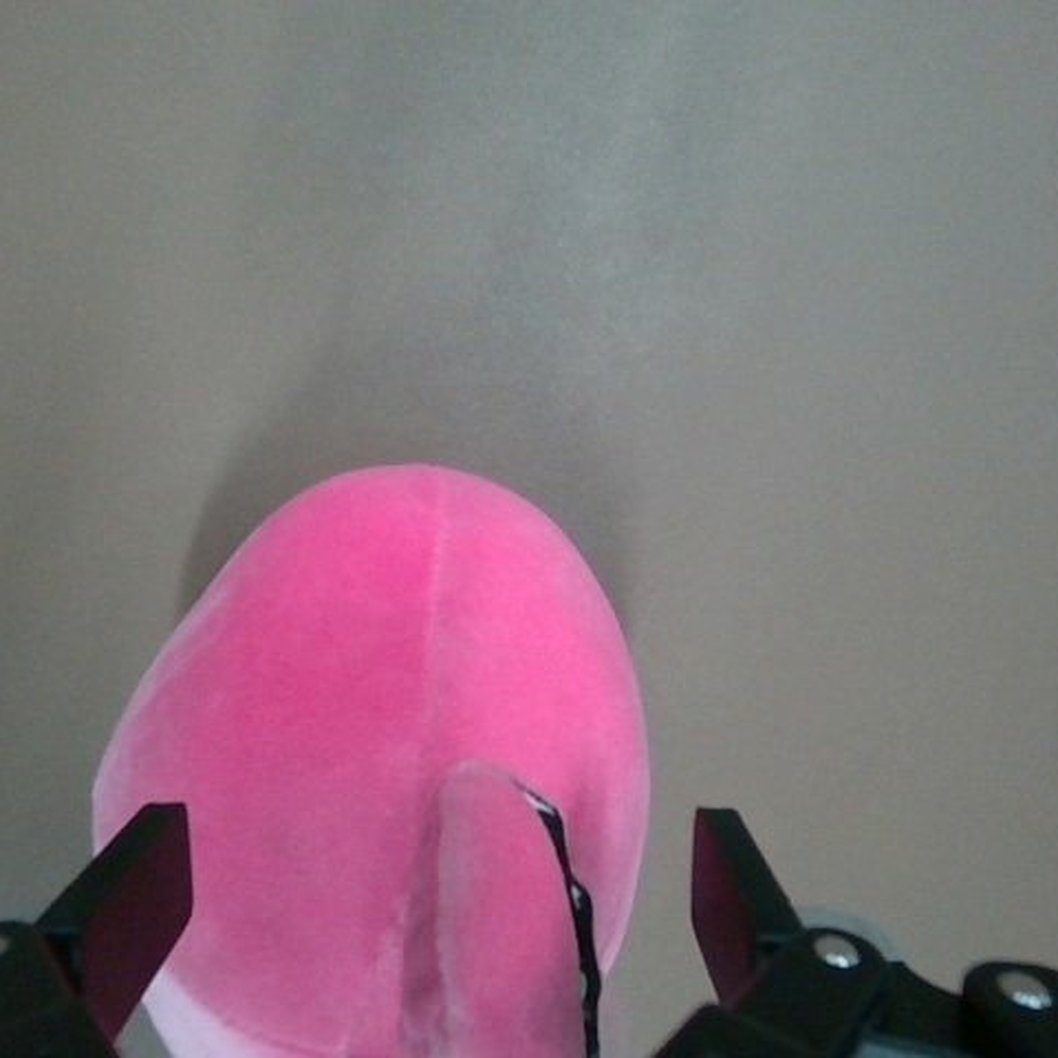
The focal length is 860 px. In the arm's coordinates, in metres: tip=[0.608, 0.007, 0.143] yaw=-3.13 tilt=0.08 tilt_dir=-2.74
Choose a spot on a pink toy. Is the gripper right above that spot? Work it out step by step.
Pink toy: pixel (382, 750)
Going straight down, the gripper lands at: (444, 861)
Offset right in the picture ≈ -0.013 m
Offset up in the picture ≈ 0.017 m
Picture right, in the arm's axes = (cos(yaw), sin(yaw)) = (cos(-3.13), sin(-3.13)) = (-1.000, -0.012)
Picture up, in the arm's axes = (-sin(yaw), cos(yaw)) = (0.012, -1.000)
Move = offset right × picture right + offset up × picture up = -0.013 × (-1.000, -0.012) + 0.017 × (0.012, -1.000) = (0.013, -0.017) m
Goal = tip + move = (0.608, 0.007) + (0.013, -0.017) = (0.621, -0.010) m
Length of the move = √(0.013² + (-0.017)²) = 0.021 m
Lined up (within 0.02 m)? 0.021 ≥ 0.02, so no
